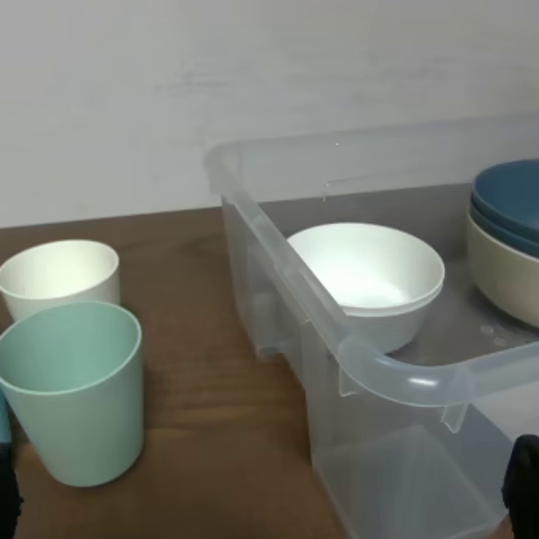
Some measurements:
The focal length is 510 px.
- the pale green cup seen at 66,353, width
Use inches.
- roughly 2.7 inches
